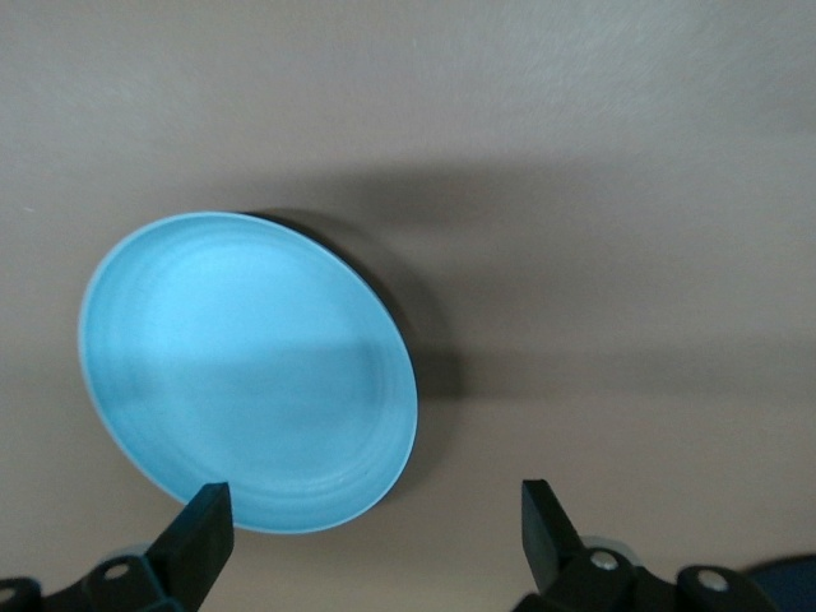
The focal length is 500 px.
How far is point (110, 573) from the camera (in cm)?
10.2
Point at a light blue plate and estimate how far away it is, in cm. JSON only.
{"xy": [249, 370], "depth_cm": 29.4}
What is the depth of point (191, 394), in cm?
30.7
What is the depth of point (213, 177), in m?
0.258
